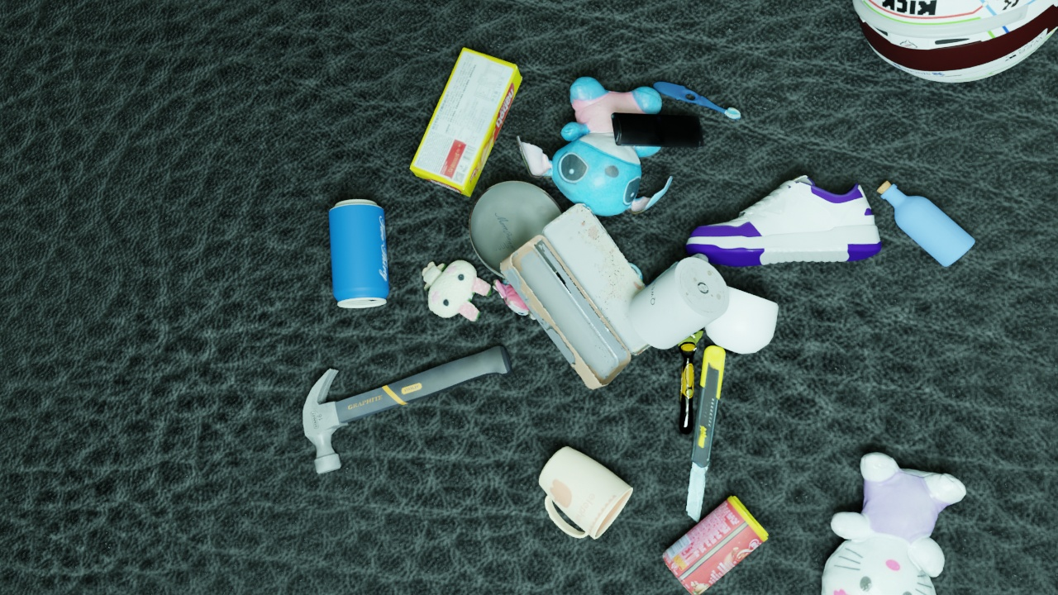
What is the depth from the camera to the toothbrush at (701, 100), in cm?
107.1
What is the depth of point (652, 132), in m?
1.006
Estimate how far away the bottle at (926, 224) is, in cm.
98.1
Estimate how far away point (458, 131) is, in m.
1.094
